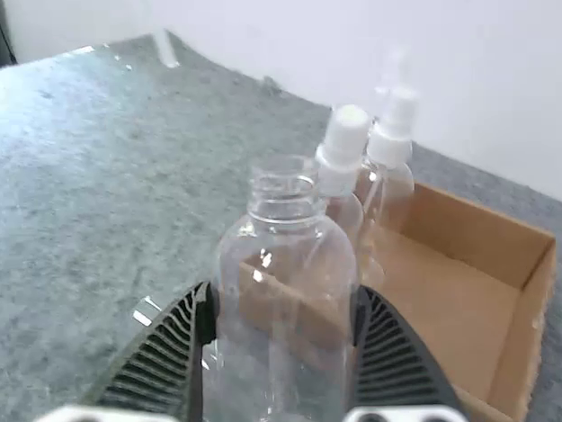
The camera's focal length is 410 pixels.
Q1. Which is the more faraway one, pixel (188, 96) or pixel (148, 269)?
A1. pixel (188, 96)

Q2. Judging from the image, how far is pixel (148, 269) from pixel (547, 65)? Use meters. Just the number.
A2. 0.382

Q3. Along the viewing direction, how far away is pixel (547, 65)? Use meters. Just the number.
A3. 0.368

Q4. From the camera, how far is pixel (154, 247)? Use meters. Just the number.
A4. 0.297

